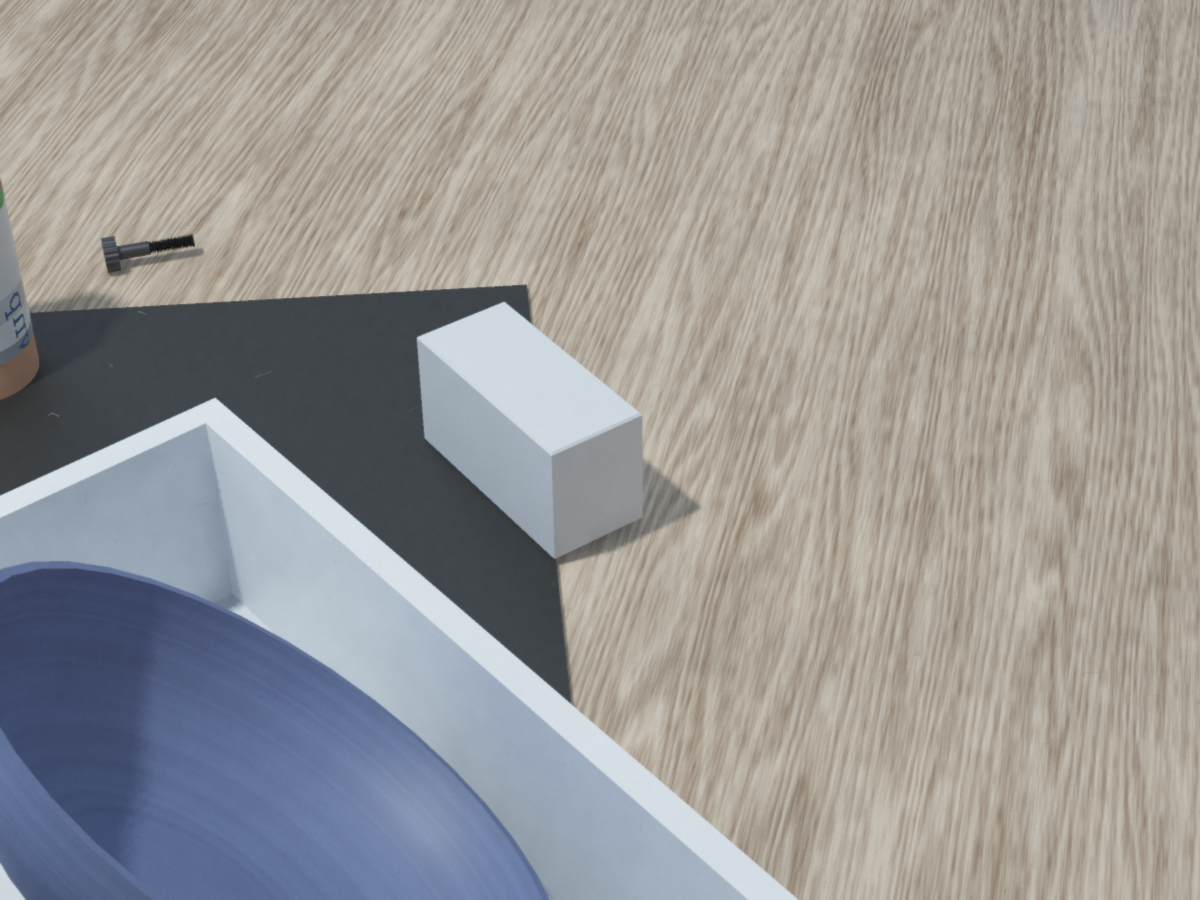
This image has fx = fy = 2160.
(1) Along the viewing direction, how far away is pixel 138,202? Reply in plain English.
Solution: The range from the camera to pixel 138,202 is 92.7 centimeters.
(2) Farther one, the bolt at 139,249 or the box at 531,428? Reply in plain English.
Solution: Seen from the camera, of the bolt at 139,249 and the box at 531,428 the further one is the bolt.
(3) Check whether pixel 294,226 lies at a greater depth than pixel 526,400.
Solution: yes
(4) Camera-to-pixel 166,676 range? Reply in plain English.
Solution: Pixel 166,676 lies at roughly 59.5 centimeters from the camera.
(5) Depth of pixel 952,751 from the viewer? Reply in plain English.
Solution: The depth of pixel 952,751 is 66.9 centimeters.
(6) How far is pixel 313,733 from me, looking through this camera? Reply in plain English.
Solution: Measured from the camera, pixel 313,733 is 61.0 centimeters away.
(7) Work out how far pixel 835,384 is from the camera's viewpoint. Reply in plain English.
Solution: The distance from the camera to pixel 835,384 is 81.9 centimeters.
